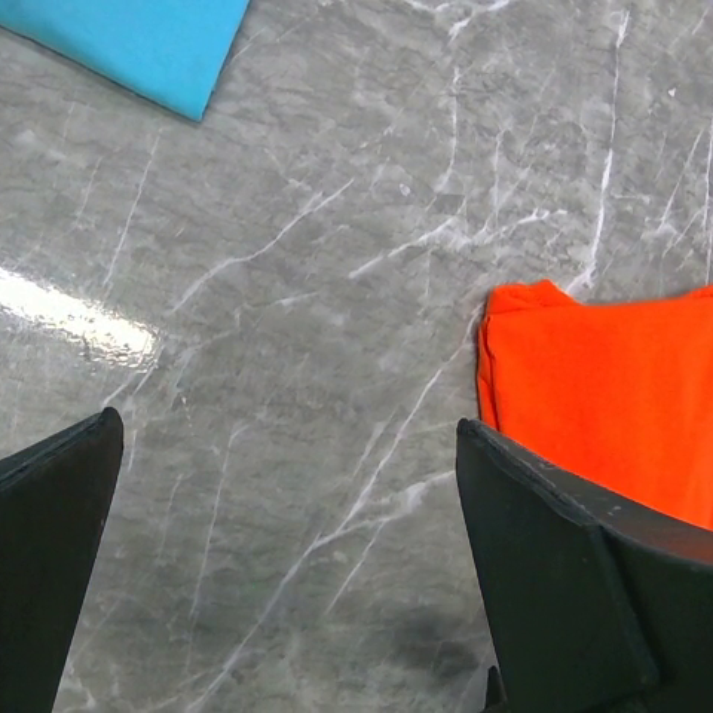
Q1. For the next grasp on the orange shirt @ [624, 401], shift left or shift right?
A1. right

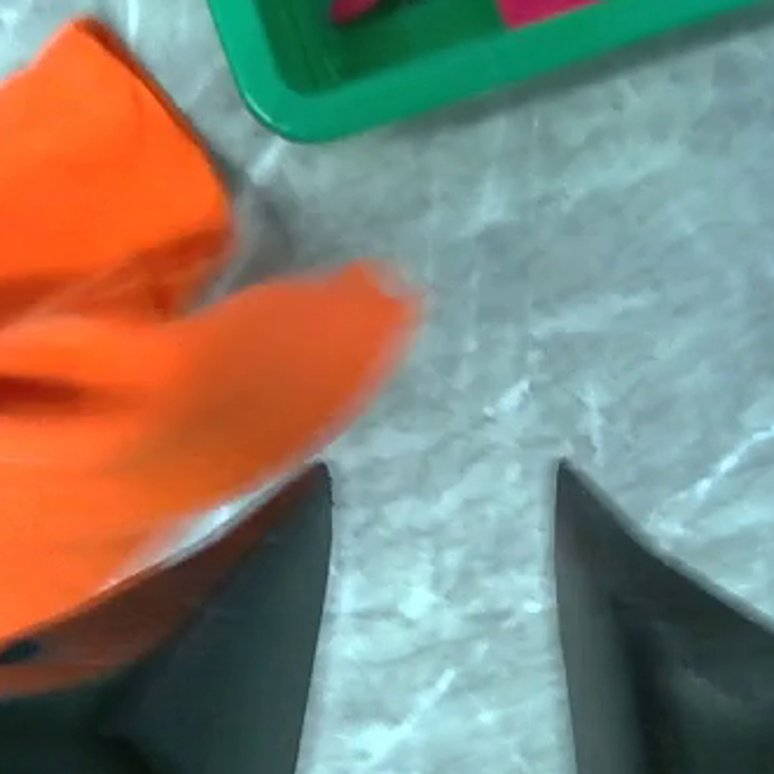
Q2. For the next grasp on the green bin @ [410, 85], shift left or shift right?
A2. left

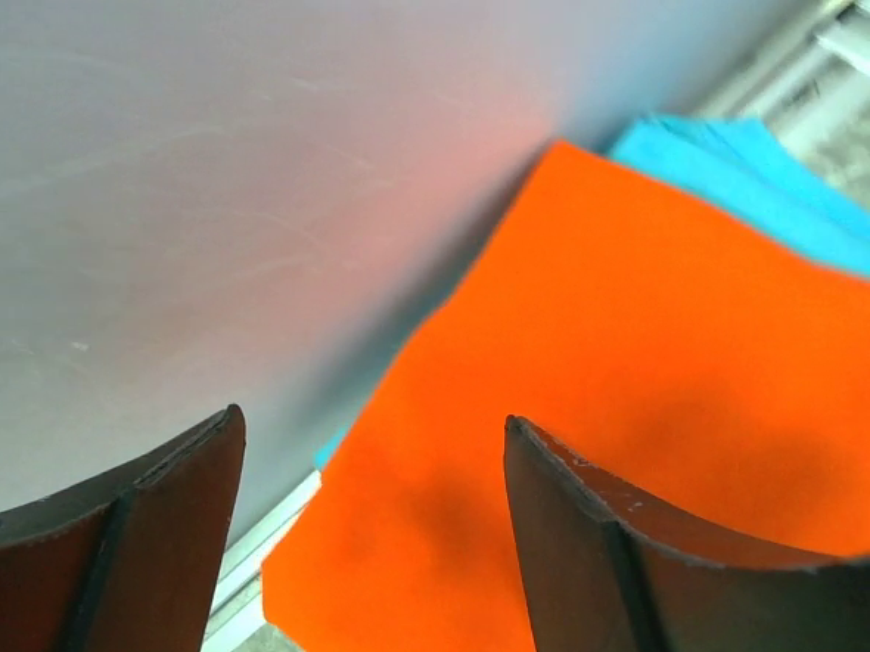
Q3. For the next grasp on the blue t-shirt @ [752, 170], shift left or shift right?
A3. right

